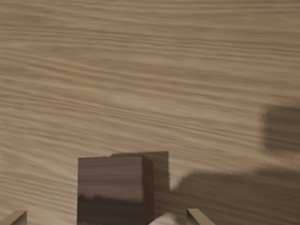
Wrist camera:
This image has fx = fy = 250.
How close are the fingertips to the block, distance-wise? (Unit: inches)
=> 1.4
